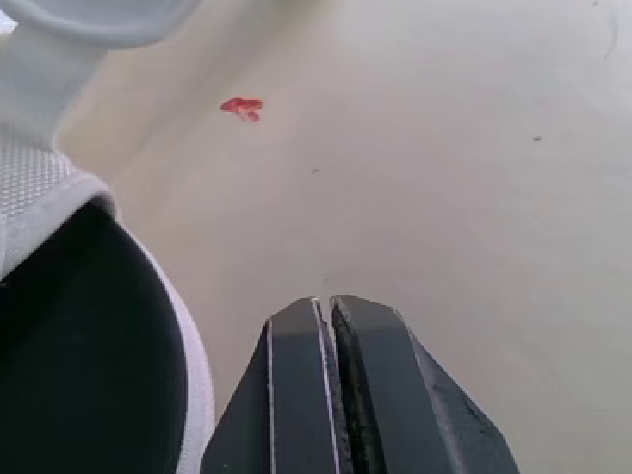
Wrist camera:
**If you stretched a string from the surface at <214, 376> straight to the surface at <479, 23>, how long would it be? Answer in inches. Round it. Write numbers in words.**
five inches

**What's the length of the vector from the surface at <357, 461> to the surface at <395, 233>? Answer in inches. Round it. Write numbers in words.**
four inches

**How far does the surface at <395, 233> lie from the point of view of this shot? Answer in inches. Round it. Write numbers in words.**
six inches

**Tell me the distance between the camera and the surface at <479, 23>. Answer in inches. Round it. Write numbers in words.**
eight inches

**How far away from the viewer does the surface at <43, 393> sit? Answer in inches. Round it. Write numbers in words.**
four inches

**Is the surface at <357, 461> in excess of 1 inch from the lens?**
yes

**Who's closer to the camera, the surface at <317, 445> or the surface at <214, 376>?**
the surface at <317, 445>

